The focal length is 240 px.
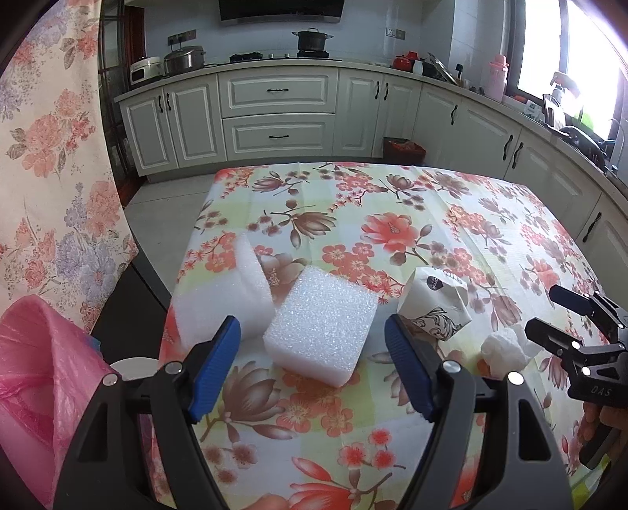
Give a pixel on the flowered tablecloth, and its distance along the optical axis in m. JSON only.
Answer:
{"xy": [412, 219], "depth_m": 0.315}

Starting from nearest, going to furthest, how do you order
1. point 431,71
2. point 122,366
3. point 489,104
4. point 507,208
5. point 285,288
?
point 285,288 → point 122,366 → point 507,208 → point 489,104 → point 431,71

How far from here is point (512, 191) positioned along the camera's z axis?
1.427 feet

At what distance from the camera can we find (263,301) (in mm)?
170

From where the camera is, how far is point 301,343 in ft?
0.476

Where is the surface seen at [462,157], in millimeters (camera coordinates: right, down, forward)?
(806, -543, 1042)

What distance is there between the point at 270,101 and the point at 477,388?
1.607m

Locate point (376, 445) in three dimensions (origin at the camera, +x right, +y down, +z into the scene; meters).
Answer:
(0.049, 0.141, 0.138)

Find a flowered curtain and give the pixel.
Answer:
(51, 156)

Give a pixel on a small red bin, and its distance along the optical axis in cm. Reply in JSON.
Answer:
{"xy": [404, 149], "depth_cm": 135.0}

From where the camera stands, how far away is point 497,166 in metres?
0.794

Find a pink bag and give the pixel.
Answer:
(39, 372)

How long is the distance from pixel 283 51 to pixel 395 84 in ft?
2.912

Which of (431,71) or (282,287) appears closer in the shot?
(282,287)

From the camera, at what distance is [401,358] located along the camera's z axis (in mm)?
93

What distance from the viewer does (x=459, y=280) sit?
0.199 metres

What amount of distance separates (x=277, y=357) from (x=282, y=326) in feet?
0.085

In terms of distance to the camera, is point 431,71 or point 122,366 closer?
point 122,366

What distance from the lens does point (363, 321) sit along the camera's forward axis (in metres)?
0.159

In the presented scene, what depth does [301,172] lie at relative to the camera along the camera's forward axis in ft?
1.272

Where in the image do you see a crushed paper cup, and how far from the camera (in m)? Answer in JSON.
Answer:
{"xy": [433, 309], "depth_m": 0.170}

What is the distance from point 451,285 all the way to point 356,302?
0.086 m
